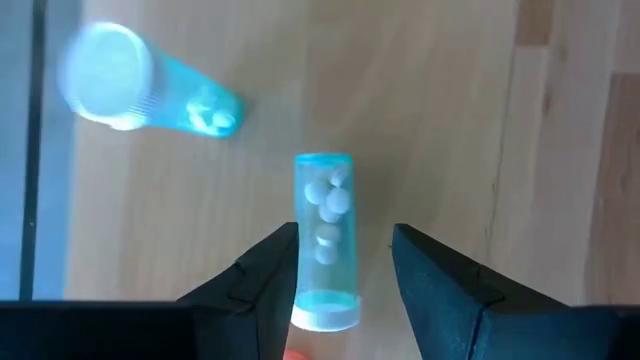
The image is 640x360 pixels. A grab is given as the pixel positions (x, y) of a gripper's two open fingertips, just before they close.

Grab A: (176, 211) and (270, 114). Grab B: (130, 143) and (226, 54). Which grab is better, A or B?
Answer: B

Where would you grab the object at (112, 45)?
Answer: [[155, 163], [195, 30]]

